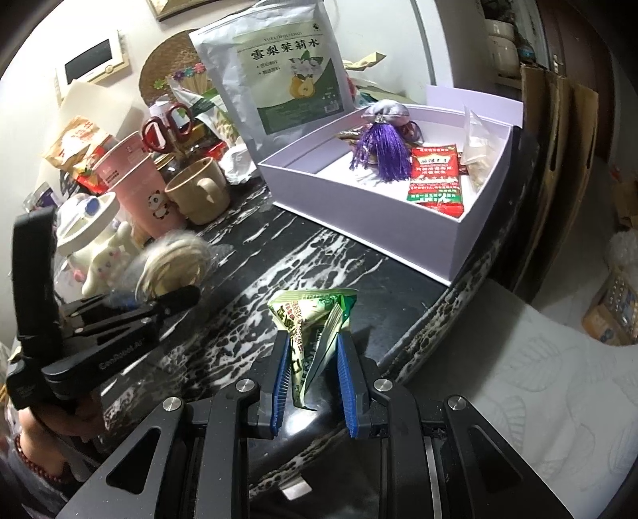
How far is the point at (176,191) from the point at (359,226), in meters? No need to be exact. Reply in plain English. The distance from the point at (176,191) to the point at (359,226) is 0.24 m.
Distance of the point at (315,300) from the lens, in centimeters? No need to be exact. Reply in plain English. The camera is separated from the point at (315,300) by 12 cm.
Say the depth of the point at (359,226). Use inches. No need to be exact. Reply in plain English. The camera is separated from the point at (359,226) by 8 in.
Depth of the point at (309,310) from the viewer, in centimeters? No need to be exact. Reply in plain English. From the lens, the point at (309,310) is about 12 cm away.
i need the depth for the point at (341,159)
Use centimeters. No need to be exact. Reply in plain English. The estimated depth of the point at (341,159) from the camera is 32 cm.
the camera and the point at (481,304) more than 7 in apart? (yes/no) Yes.
